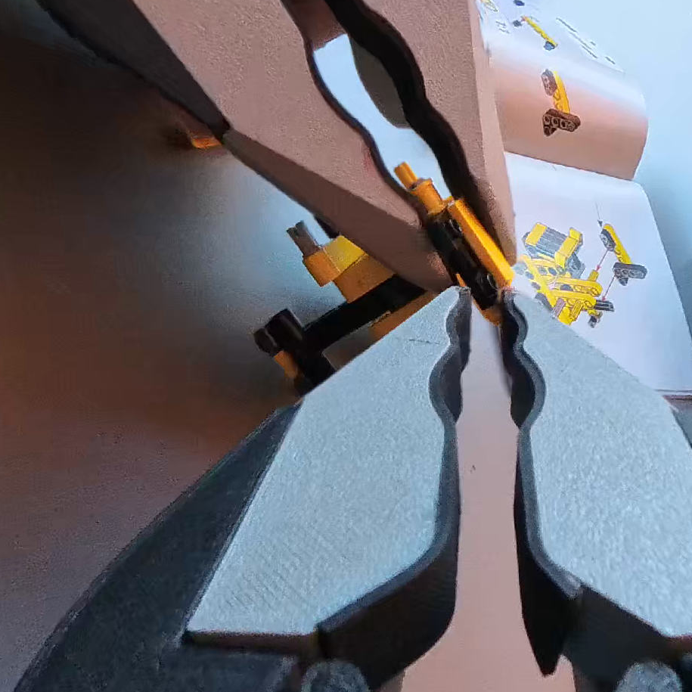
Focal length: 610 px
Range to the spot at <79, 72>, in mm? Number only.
226
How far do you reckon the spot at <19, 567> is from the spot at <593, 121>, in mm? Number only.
271
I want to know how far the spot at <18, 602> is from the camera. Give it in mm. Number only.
154
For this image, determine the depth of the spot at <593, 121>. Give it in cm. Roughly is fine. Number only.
27
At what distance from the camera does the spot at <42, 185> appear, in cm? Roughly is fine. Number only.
20
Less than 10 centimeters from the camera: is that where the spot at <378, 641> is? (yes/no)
Yes
